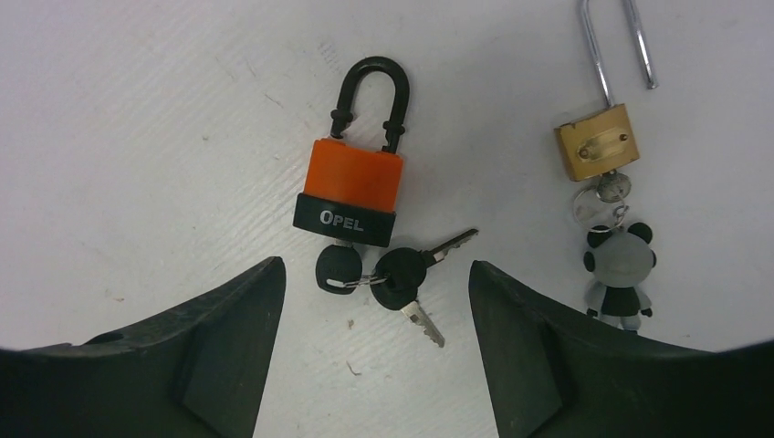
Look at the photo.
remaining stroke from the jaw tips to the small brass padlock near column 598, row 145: 5.5 cm
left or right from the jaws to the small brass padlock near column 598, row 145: right
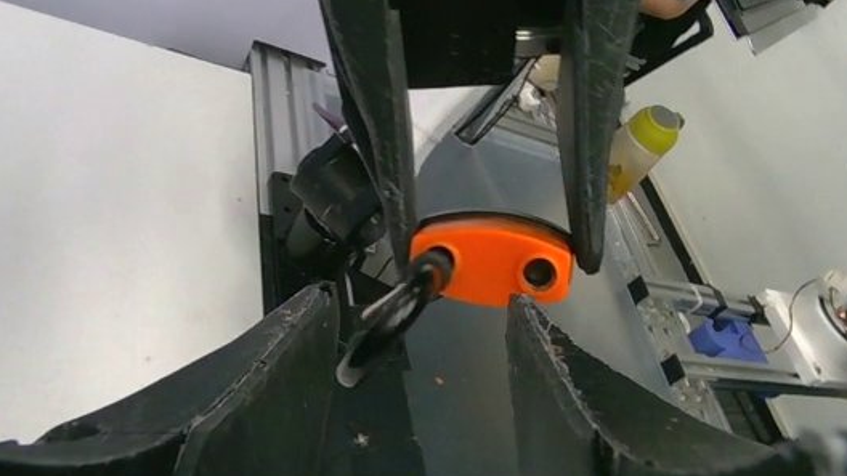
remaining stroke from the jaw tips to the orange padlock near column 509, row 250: 2.6 cm
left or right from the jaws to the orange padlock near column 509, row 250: right
